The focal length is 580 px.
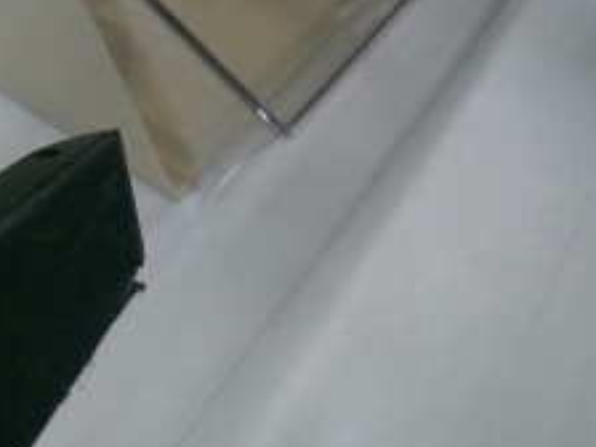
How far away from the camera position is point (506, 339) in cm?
23.0

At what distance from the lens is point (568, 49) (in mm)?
315

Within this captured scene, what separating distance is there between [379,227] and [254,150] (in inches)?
2.62

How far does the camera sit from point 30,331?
0.072 m

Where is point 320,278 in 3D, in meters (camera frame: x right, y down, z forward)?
(0.010, 0.022, 0.237)

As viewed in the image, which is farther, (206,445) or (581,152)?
(581,152)

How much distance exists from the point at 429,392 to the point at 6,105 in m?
0.216

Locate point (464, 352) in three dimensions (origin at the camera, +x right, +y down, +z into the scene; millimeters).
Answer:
(67, 52, 226)

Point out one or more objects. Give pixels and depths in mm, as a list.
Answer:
- box [222, 9]: 302 mm

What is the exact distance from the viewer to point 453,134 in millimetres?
279

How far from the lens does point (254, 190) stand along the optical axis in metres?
0.255

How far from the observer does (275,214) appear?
0.820 ft

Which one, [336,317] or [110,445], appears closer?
[110,445]

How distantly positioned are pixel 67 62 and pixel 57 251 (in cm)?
15.4

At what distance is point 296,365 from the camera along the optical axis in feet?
0.723

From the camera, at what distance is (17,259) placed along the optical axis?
6.9 cm

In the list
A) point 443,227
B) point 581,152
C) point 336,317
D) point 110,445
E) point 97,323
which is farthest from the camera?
point 581,152

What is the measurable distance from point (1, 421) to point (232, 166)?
0.648 ft
